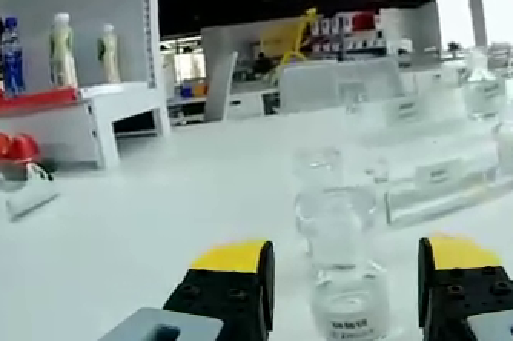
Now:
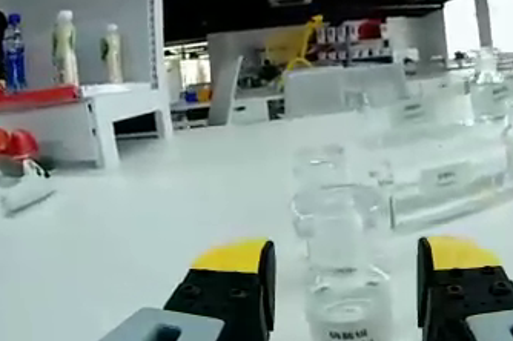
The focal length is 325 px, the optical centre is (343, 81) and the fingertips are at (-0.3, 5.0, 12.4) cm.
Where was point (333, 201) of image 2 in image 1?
[333, 204]
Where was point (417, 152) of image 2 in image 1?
[411, 149]
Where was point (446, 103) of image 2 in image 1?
[439, 101]
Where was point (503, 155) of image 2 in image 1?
[493, 152]
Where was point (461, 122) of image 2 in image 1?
[454, 118]
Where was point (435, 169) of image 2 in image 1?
[429, 167]
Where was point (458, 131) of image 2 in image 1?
[451, 128]
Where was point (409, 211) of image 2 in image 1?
[404, 205]
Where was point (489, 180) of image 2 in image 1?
[480, 176]
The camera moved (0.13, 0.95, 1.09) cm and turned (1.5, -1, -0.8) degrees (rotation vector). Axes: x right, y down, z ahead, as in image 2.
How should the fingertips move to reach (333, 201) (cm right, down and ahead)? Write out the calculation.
Match in image 1: (333, 204)
Lens distortion: small
Corrected for the turn = (333, 204) rotated by (-1.5, 1, 0.8) degrees = (337, 214)
Disparity in y = 214 - 201 = 13 px
Pixels from centre = 214 - 81 = 133 px
Depth = (focal length × move down - pixels from centre × move ahead) / disparity = (325 × 0.95 - 133 × 1.09) / 13 = (308.75 - 144.97) / 13 = 163.78 / 13 = 12.6 cm
Right of the camera ≈ -0.4 cm
Down from the camera ≈ 4.9 cm
Offset = (right, down, depth) - fingertips = (-0.4, 4.9, 12.6) - (-0.3, 5.0, 12.4) = (-0.1, -0.1, 0.2) cm
If I closed now, would that point be between the fingertips? yes
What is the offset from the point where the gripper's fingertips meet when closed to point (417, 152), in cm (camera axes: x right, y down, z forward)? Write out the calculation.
Match in image 1: (411, 149)
Lens distortion: small
Corrected for the turn = (411, 149) rotated by (-1.5, 1, 0.8) degrees = (416, 159)
Disparity in y = 159 - 152 = 7 px, too small to triangulate
Depth ≈ 30.3 cm
Right of the camera ≈ 7.1 cm
Down from the camera ≈ 6.9 cm
Offset = (right, down, depth) - fingertips = (7.1, 6.9, 30.3) - (-0.3, 5.0, 12.4) = (7.4, 1.9, 17.9) cm
If I closed now, would that point be between the fingertips? no
